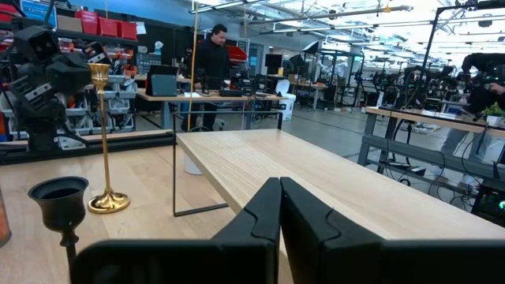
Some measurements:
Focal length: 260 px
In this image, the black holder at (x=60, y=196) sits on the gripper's left.
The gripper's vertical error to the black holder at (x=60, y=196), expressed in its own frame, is 41 millimeters down.
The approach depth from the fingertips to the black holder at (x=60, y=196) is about 55 millimeters.
